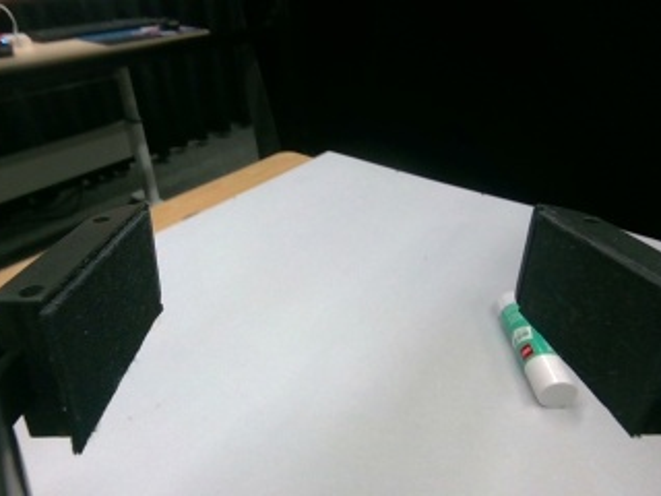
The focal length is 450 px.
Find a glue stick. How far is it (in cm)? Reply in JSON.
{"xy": [546, 370], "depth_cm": 29.9}
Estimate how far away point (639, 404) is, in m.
0.074
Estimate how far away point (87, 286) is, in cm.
7.0
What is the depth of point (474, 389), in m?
0.317
